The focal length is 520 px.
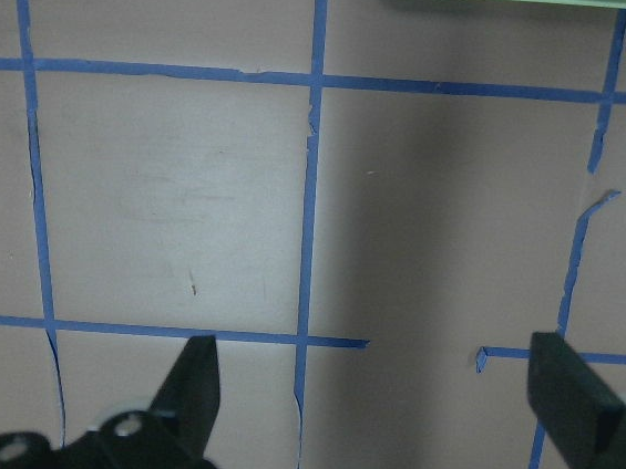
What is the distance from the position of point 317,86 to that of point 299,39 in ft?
0.13

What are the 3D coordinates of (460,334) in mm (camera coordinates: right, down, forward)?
(136, 93, 477)

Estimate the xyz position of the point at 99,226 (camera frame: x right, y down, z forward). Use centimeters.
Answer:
(-18.7, -0.7, 46.3)

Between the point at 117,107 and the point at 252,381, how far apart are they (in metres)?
0.28

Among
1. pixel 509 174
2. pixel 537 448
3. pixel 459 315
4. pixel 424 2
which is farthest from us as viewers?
pixel 537 448

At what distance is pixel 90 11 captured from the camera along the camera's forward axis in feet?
1.35

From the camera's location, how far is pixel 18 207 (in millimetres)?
462

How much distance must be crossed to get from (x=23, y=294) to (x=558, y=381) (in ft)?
1.61

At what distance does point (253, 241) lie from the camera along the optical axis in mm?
460

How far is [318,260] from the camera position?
463mm

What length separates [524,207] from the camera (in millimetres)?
438

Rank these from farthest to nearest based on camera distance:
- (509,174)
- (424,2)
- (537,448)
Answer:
(537,448) > (509,174) > (424,2)

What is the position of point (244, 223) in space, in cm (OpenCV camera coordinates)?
(-6.0, -0.9, 45.5)

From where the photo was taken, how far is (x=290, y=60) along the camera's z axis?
414mm

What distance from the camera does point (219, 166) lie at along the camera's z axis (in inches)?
17.37

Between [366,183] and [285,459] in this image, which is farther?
[285,459]

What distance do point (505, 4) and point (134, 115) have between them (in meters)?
0.31

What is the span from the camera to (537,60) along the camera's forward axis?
0.40 meters

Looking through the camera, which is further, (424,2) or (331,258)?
(331,258)

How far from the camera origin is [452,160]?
43.0 centimetres

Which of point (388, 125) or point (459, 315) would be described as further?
point (459, 315)

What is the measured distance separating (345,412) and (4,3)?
460mm

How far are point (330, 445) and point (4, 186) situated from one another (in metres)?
0.39
